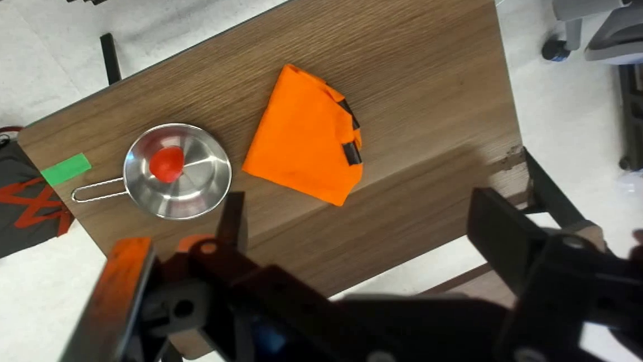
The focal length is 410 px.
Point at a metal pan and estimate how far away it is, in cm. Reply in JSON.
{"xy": [208, 183], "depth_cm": 57.1}
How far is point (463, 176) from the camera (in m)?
0.64
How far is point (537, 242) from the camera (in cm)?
12.4
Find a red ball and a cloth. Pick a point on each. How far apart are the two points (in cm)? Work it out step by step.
Red ball: pixel (168, 164), depth ≈ 51.8 cm
Cloth: pixel (303, 139), depth ≈ 56.4 cm
Difference across the image ≈ 17.7 cm
Depth difference = 56.4 - 51.8 = 4.6 cm
Straight-line distance = sqrt(difference across the image^2 + depth difference^2) = sqrt(17.7^2 + 4.6^2) = 18.3 cm
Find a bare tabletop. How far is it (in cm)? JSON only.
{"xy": [419, 71], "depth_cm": 56.0}
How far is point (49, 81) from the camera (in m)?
1.11
